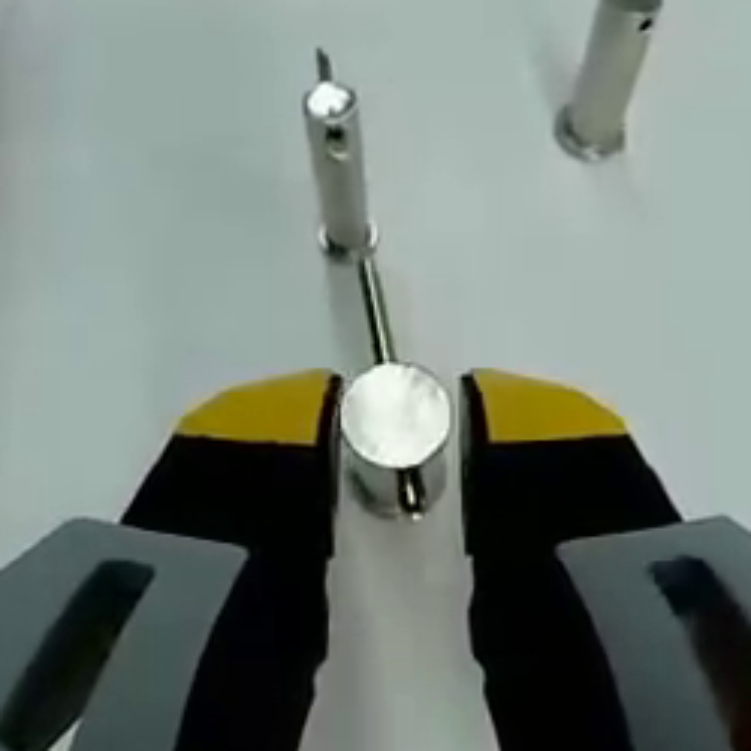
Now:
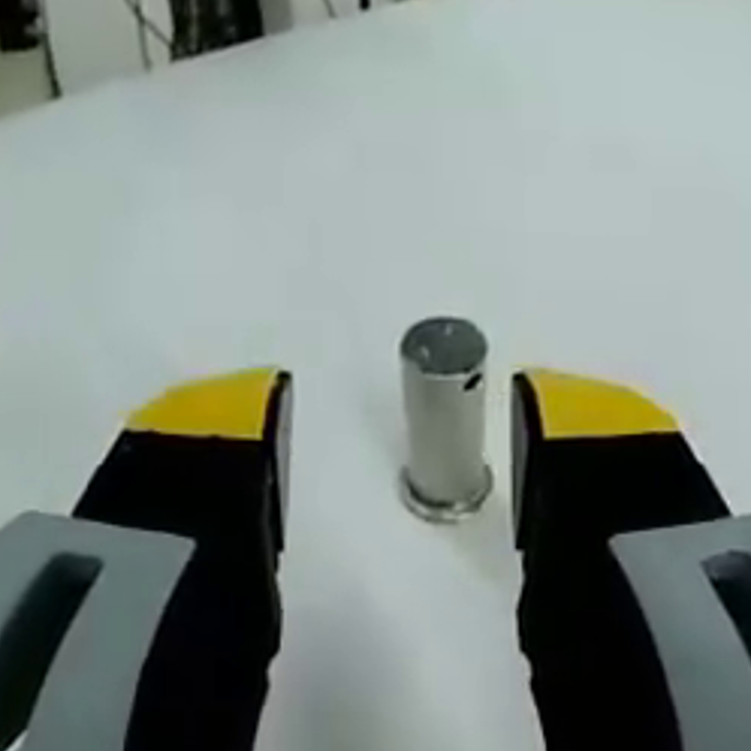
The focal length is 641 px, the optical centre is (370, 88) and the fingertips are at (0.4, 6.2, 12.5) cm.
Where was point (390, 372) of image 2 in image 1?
[583, 10]
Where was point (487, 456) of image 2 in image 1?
[625, 123]
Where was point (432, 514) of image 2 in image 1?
[578, 150]
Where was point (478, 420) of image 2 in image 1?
[632, 76]
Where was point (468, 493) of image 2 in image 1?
[603, 143]
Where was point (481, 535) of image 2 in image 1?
[610, 180]
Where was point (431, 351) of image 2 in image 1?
out of view
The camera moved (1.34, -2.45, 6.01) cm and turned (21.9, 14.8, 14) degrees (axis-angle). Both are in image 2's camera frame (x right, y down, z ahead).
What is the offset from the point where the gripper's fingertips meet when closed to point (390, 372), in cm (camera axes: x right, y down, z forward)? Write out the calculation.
Match in image 1: (583, 10)
Lens distortion: too large to triangulate
Depth by eye ≈ 19.9 cm
Right of the camera ≈ 0.7 cm
Down from the camera ≈ 9.5 cm
Offset = (right, down, depth) − fingertips = (0.7, 9.5, 19.9) − (0.4, 6.2, 12.5) = (0.3, 3.3, 7.4) cm
Between the fingers? no
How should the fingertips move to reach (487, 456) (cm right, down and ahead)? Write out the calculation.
Match in image 1: (625, 123)
Lens distortion: too large to triangulate
Depth by eye ≈ 16.3 cm
Right of the camera ≈ 3.4 cm
Down from the camera ≈ 10.8 cm
Offset = (right, down, depth) − fingertips = (3.4, 10.8, 16.3) − (0.4, 6.2, 12.5) = (3.0, 4.6, 3.8) cm
Between the fingers? no
